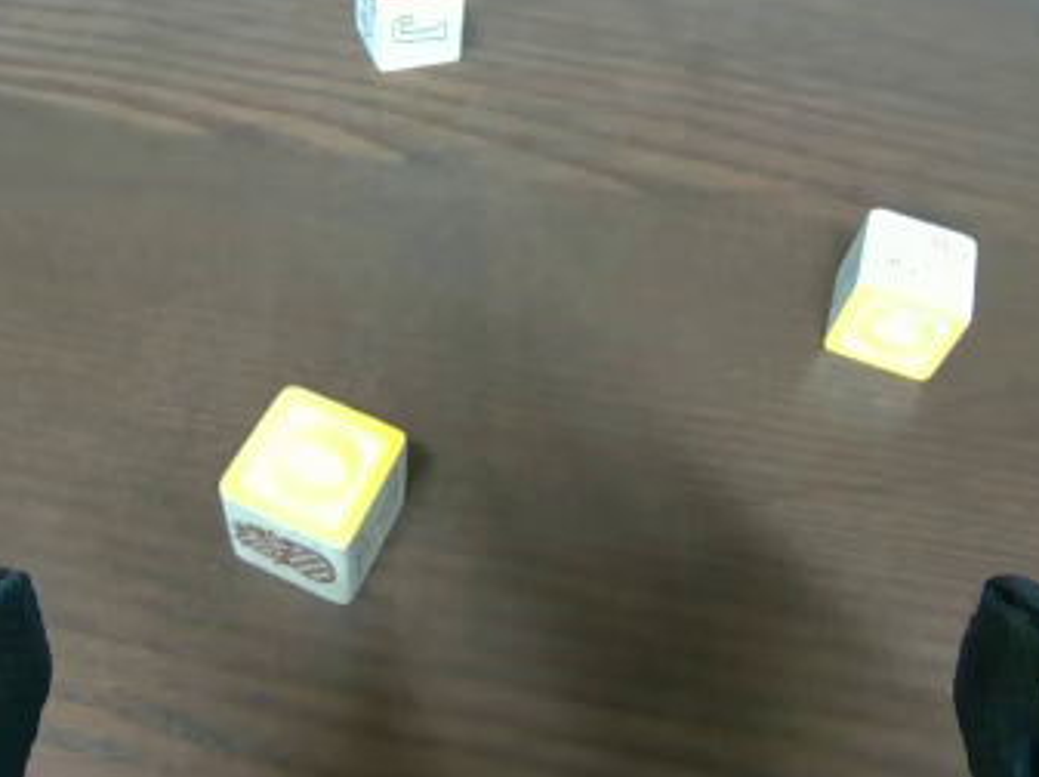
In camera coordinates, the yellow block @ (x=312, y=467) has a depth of 21 centimeters.
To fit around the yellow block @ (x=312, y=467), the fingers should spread 3 centimeters.
